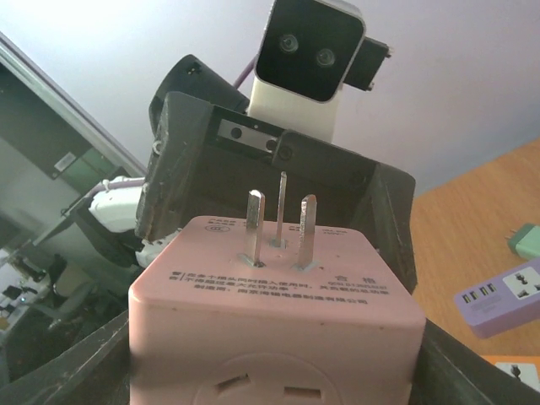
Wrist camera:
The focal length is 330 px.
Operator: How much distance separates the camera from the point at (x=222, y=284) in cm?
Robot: 6.9 cm
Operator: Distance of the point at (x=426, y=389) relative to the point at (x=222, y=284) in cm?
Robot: 4.7 cm
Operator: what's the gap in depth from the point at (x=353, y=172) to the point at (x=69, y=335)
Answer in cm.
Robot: 198.8 cm
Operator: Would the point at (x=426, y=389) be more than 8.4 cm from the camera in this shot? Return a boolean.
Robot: false
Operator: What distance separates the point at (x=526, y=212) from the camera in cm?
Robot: 46.7 cm
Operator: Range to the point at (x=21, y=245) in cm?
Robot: 239.4 cm
